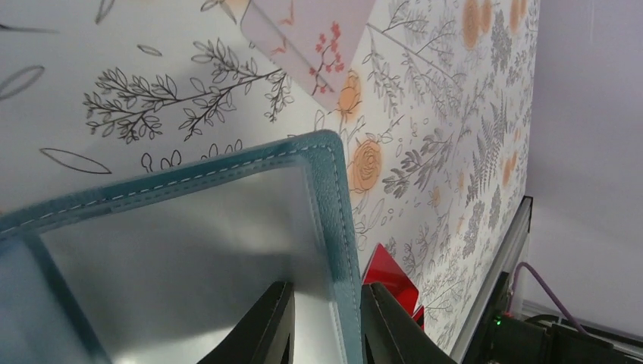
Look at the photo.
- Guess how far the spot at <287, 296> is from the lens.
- Roughly 3.4 inches.
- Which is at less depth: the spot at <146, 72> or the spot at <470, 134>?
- Should be the spot at <146, 72>.
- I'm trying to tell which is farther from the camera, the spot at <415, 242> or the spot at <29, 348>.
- That's the spot at <415, 242>.
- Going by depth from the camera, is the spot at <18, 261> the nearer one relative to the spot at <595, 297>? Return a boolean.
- True
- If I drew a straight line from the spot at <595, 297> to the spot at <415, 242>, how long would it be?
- Estimated: 26.0 inches.
